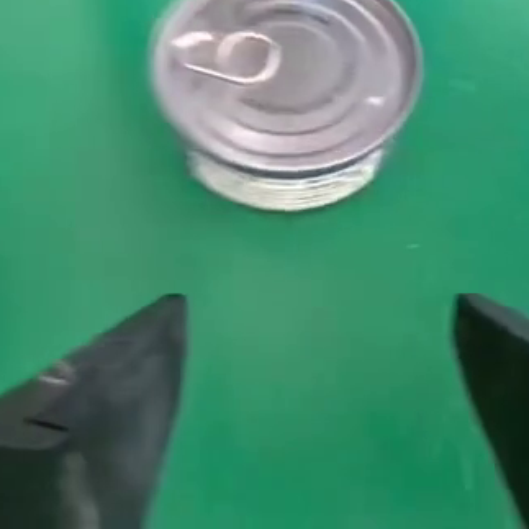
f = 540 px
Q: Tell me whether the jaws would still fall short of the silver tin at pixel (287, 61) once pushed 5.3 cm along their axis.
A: yes
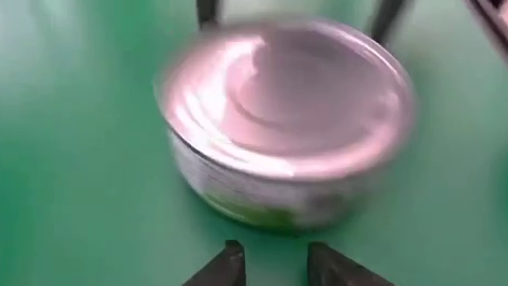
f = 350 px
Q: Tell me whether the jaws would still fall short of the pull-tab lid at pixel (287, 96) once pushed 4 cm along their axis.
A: no
